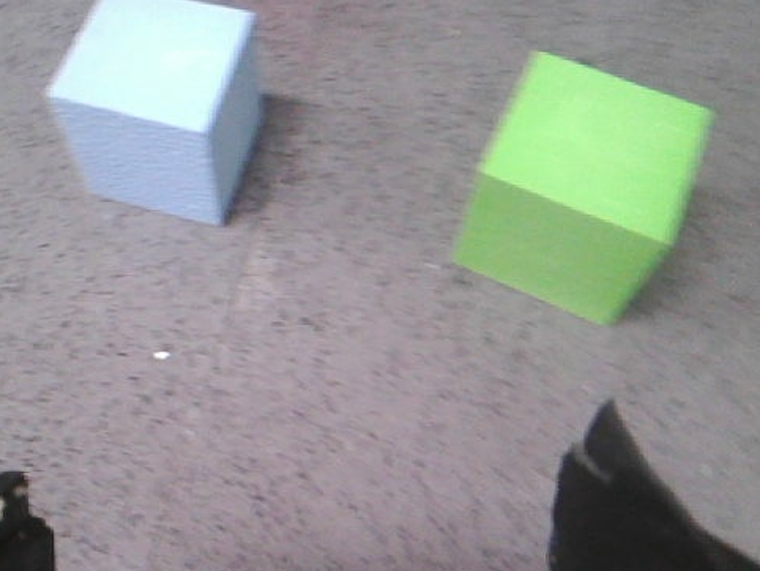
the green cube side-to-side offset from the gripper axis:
right: 0.097 m
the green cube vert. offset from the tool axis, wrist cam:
up: 0.024 m
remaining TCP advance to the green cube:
0.159 m
